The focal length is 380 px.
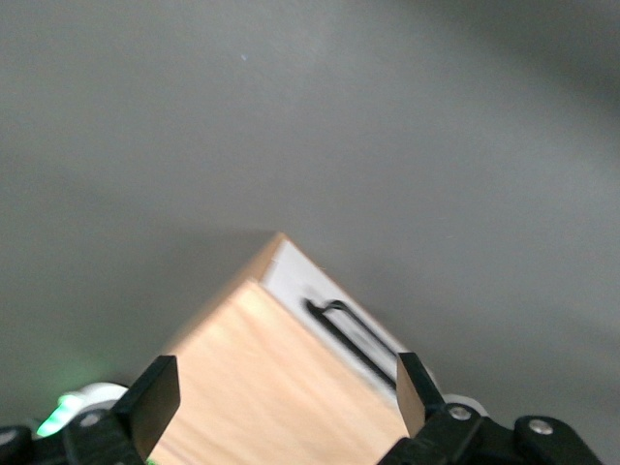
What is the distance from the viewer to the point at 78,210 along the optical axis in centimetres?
59.4

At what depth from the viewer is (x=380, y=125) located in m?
0.533

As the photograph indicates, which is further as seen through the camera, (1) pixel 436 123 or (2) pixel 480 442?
(1) pixel 436 123

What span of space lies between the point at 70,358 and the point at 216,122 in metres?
0.500

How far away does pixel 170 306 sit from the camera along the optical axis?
0.627 meters

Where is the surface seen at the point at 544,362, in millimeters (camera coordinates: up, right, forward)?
(-206, 379, 608)

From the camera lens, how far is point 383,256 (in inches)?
22.86

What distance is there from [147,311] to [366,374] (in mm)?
402

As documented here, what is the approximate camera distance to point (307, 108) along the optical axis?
0.534 meters

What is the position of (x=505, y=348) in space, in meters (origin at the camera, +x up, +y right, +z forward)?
(-0.181, 0.312, 0.606)

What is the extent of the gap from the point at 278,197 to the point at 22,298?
0.484 m

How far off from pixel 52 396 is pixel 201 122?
581mm

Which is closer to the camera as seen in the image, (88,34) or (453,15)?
(453,15)

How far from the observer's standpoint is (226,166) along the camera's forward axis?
22.10 inches

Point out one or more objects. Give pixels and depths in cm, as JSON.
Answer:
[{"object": "handle", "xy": [349, 334], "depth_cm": 44.9}]

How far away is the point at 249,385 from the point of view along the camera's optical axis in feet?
1.331

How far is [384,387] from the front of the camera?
1.407ft

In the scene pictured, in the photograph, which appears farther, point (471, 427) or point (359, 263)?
point (359, 263)
